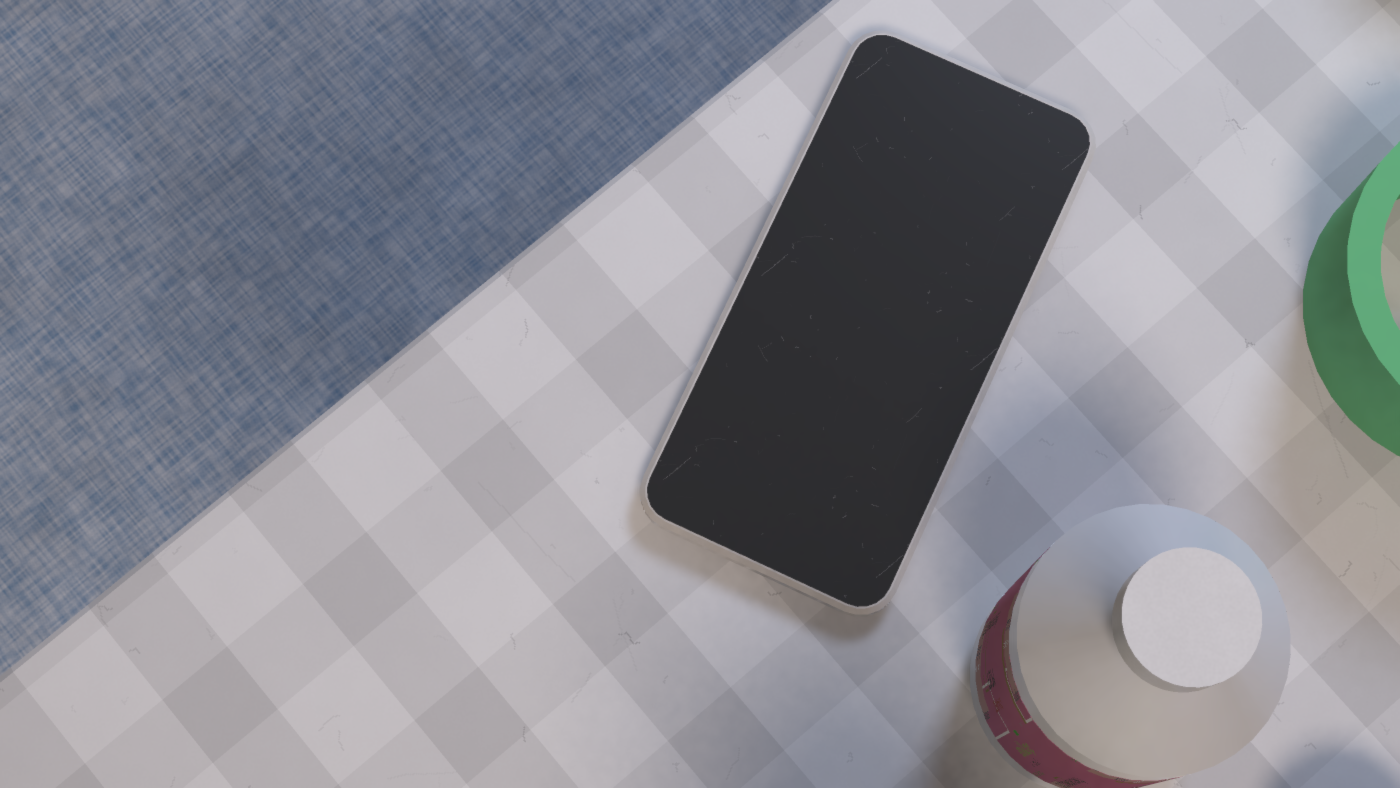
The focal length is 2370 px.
Q: Tell me how far into the scene the bottle near (x=1132, y=652) sits, measured from the camera. Answer in millimetres.
A: ~504 millimetres
Q: Range to the phone near (x=868, y=323)? Answer in millimetres.
A: ~661 millimetres
Q: Depth to the surface at (x=52, y=286), please. Answer in millimetres.
A: ~1527 millimetres
Q: what depth is the surface at (x=66, y=47) at
Answer in millimetres.
A: ~1561 millimetres
